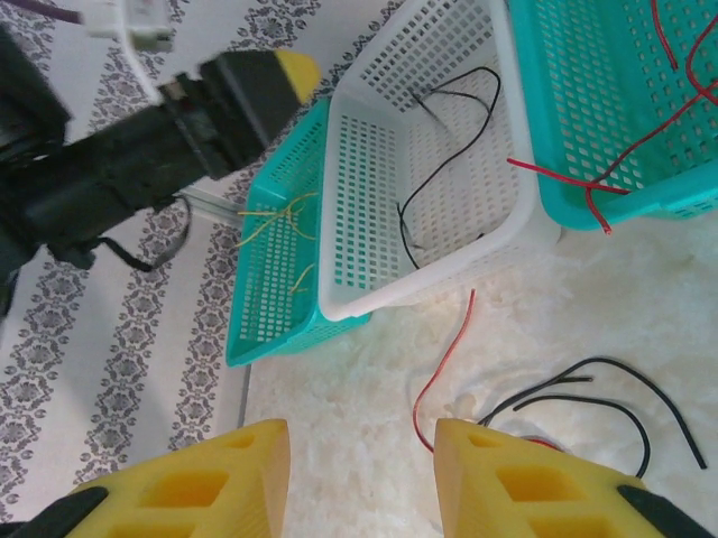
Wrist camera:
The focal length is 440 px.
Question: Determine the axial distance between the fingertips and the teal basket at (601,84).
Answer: about 305 mm

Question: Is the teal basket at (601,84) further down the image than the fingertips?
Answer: no

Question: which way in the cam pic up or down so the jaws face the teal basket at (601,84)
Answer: up

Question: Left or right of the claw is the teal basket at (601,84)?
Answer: right

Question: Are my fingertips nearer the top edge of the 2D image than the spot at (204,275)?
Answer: no

